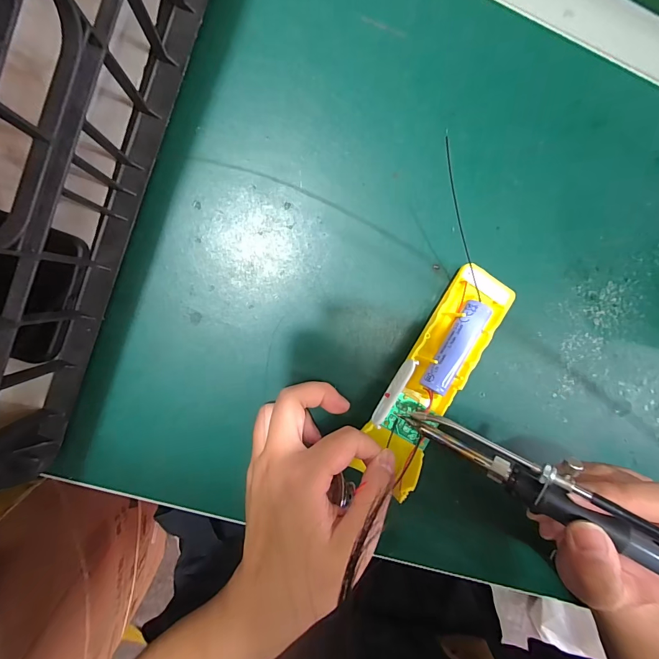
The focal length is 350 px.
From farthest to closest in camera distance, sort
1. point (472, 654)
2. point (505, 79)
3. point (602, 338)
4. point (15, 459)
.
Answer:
point (472, 654), point (602, 338), point (505, 79), point (15, 459)

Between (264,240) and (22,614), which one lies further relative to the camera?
(22,614)

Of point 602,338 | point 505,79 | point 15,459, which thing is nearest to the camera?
point 15,459

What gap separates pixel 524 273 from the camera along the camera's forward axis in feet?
0.863

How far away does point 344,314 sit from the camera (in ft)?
0.821

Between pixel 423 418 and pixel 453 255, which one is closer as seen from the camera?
pixel 423 418

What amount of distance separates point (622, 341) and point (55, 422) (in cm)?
40.7

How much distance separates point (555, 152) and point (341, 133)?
6.24 inches

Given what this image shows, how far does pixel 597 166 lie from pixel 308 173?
0.699ft

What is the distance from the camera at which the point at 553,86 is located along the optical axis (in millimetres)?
249

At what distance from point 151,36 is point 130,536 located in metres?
0.670

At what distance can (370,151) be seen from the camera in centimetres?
24.2

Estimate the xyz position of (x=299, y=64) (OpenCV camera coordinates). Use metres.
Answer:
(-0.019, -0.173, 0.230)

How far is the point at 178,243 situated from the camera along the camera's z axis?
23.1cm

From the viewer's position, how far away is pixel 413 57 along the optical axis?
0.777 ft

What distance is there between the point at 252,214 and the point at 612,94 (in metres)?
0.270

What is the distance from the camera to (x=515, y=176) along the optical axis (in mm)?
257

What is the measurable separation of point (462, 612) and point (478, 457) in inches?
9.97

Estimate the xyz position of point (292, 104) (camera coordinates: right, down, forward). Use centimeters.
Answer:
(-2.4, -14.9, 23.2)

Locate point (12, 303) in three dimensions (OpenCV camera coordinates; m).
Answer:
(-0.144, -0.012, 0.159)

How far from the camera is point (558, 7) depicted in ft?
0.797

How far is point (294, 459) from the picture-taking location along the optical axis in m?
0.196
